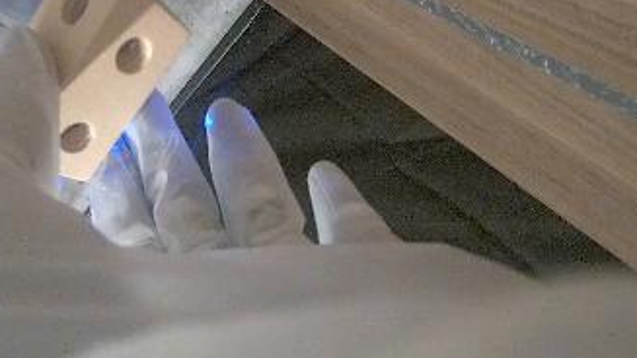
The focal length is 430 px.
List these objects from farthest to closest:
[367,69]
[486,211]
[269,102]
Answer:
[269,102]
[367,69]
[486,211]

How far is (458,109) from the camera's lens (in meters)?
0.477

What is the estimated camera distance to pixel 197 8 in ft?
2.567

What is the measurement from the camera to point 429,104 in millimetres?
533

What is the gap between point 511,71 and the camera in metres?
0.336

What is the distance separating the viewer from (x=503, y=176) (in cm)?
54.9

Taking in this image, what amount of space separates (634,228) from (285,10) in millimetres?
481

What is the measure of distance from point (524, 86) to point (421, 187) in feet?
0.818

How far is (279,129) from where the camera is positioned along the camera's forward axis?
0.693m

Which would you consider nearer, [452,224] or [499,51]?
[499,51]

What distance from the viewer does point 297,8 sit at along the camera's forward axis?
2.059 ft

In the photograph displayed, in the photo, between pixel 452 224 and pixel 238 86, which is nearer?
pixel 452 224

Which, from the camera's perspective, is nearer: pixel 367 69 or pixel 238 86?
pixel 367 69

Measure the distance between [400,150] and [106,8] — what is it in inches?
20.65

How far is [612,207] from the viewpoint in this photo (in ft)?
1.308

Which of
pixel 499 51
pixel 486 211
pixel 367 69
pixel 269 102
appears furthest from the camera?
pixel 269 102

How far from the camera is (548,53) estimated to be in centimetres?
29.0

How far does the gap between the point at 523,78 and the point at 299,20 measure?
412 mm

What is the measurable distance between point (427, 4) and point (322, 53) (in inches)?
14.58

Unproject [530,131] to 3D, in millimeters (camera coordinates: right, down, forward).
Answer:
(149, -30, 392)

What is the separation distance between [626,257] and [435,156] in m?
0.194

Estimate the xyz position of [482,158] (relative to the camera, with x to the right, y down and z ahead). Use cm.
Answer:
(17.0, -1.8, 56.5)

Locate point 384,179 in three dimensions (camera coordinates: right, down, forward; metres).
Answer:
(0.075, 0.003, 0.601)
